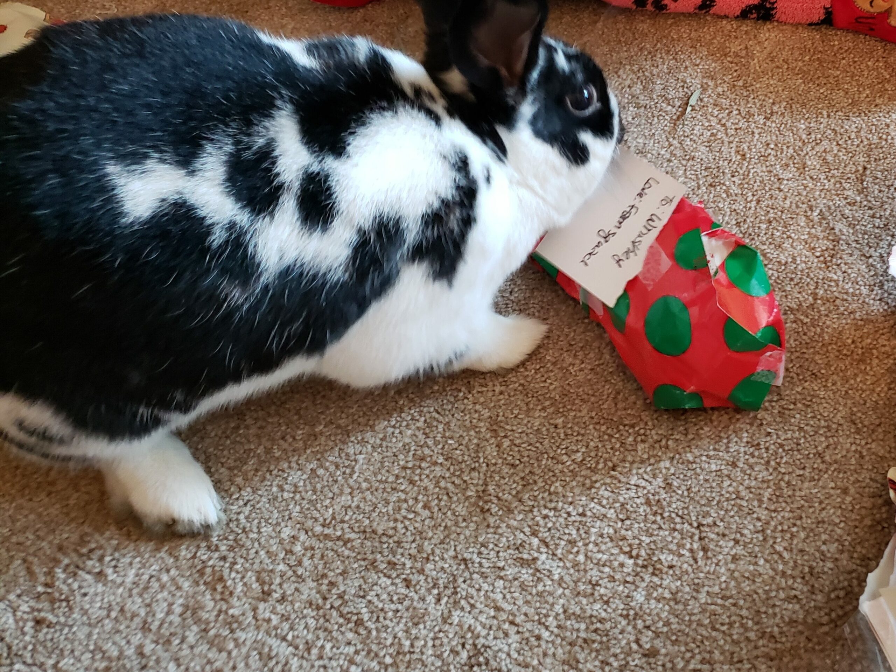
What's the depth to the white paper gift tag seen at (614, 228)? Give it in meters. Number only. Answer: 0.559
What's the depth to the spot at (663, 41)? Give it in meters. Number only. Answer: 0.662
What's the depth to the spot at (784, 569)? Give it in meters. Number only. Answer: 0.530
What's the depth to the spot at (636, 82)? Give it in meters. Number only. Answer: 0.650
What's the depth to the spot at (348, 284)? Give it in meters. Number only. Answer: 0.452
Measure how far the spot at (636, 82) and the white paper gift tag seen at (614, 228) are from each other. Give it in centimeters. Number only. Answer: 15.4
